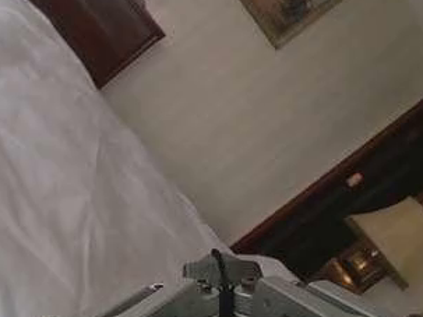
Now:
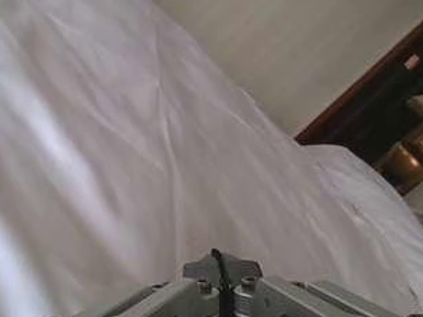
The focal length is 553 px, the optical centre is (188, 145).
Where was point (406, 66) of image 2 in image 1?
[349, 183]
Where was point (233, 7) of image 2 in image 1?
[190, 109]
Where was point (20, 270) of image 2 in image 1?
out of view
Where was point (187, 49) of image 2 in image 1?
[131, 156]
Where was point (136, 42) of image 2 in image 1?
[76, 152]
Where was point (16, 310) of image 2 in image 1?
out of view
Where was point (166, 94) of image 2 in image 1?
[96, 208]
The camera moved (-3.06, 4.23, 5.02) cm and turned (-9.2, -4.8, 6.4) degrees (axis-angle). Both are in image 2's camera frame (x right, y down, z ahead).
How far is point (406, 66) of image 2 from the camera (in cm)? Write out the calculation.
Match in image 1: (349, 183)
Lens distortion: small
Corrected for the turn = (349, 183) rotated by (9.2, 4.8, -6.4) degrees = (400, 72)
Shift in x = 400 - 406 = -6 px, too small to triangulate
Estimated depth ~ 366.0 cm
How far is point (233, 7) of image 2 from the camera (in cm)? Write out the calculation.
Match in image 1: (190, 109)
Lens distortion: small
Corrected for the turn = (190, 109) rotated by (9.2, 4.8, -6.4) degrees = (228, 15)
Shift in y = 15 - 7 = 8 px, too small to triangulate
Estimated depth ~ 348.4 cm
